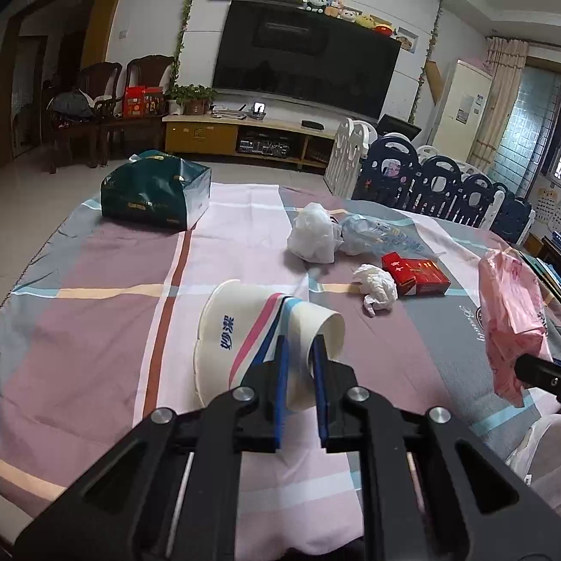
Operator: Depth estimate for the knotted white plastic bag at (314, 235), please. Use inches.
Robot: Around 12.0 in.
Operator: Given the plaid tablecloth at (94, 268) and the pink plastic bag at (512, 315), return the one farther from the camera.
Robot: It's the plaid tablecloth.
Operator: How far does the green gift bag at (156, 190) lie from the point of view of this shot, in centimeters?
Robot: It's roughly 30.6 cm from the lens.
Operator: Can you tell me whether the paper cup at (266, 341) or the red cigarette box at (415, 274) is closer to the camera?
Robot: The paper cup is nearer the lens.
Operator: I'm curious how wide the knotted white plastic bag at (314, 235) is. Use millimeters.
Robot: I'd say 63 mm.
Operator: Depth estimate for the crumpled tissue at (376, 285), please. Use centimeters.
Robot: Around 28.4 cm.
